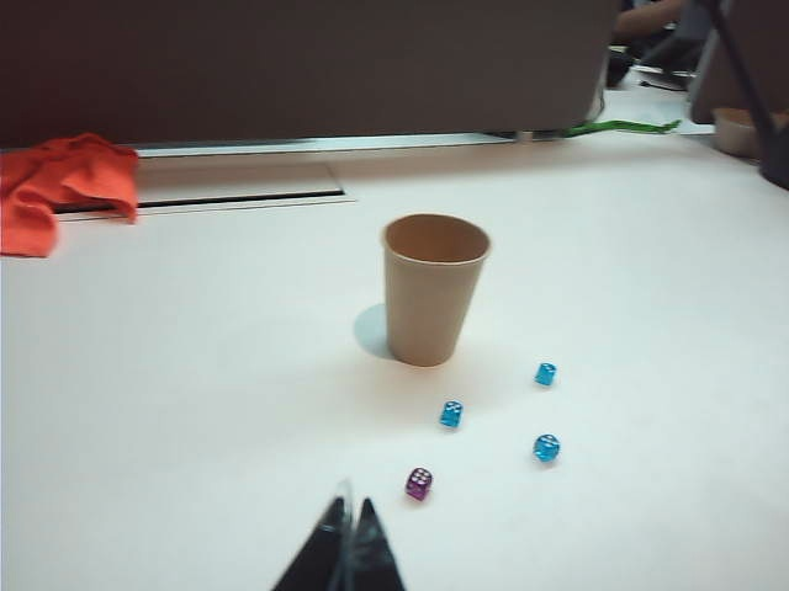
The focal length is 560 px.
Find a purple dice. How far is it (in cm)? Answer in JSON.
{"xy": [419, 484], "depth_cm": 30.9}
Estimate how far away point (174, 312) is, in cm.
43.3
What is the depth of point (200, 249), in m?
0.51
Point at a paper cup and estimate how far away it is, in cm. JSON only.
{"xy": [432, 289], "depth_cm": 36.2}
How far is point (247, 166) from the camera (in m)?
0.68
